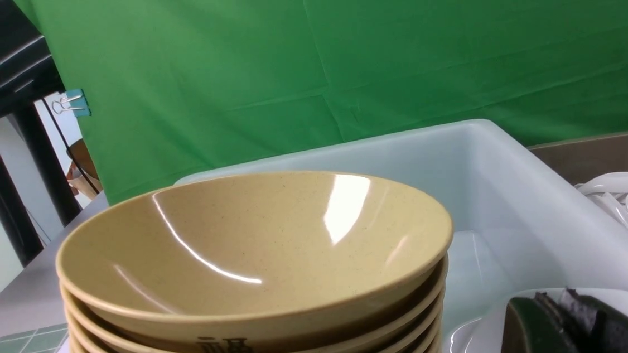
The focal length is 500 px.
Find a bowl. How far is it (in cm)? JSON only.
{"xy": [261, 264], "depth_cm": 36.3}
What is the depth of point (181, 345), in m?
0.211
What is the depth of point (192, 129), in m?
0.645
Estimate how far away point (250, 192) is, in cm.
37.8
